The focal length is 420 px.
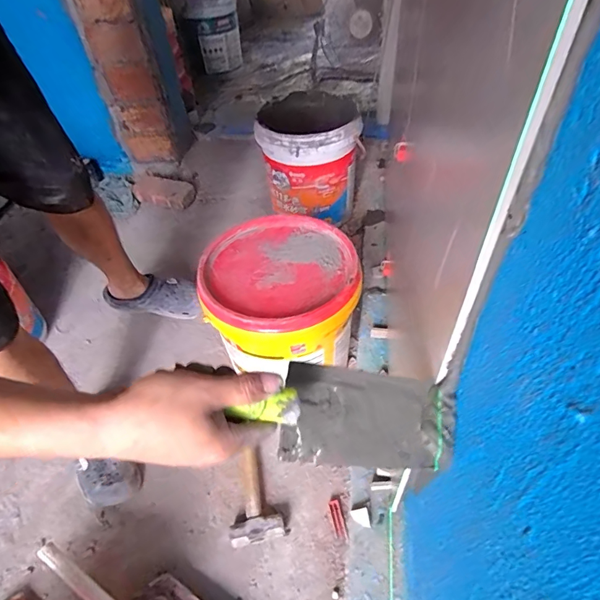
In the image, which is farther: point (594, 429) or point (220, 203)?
point (220, 203)

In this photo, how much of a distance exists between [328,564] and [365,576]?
73 mm

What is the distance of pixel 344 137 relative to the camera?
1.185m

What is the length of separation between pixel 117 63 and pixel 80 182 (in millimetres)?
921

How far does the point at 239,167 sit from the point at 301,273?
1102mm

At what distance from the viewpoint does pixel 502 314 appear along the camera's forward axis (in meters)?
0.316

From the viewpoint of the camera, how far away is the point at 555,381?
0.226 metres

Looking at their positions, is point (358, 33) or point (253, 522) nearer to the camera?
point (253, 522)

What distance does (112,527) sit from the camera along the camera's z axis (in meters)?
0.828

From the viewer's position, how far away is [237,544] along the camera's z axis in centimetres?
76.8

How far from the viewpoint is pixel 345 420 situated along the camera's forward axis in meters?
0.406

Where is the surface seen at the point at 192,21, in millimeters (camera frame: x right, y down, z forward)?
(-501, -1289, 2029)

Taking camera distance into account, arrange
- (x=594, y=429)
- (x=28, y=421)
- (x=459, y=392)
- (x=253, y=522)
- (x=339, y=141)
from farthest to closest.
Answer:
(x=339, y=141) > (x=253, y=522) > (x=459, y=392) > (x=28, y=421) > (x=594, y=429)

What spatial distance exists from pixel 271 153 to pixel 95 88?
75.5cm

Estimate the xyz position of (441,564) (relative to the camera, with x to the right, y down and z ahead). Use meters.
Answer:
(0.160, 0.299, 0.453)

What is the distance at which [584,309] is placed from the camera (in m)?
0.203

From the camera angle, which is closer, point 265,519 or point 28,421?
point 28,421

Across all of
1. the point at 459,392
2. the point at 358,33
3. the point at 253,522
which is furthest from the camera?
the point at 358,33

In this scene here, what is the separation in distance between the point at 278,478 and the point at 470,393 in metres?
0.601

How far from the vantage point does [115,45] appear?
4.574ft

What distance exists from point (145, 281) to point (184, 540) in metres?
0.619

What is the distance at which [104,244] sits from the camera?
36.52 inches

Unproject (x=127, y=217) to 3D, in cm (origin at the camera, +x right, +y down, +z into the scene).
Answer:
(-64.3, -30.5, 159.2)
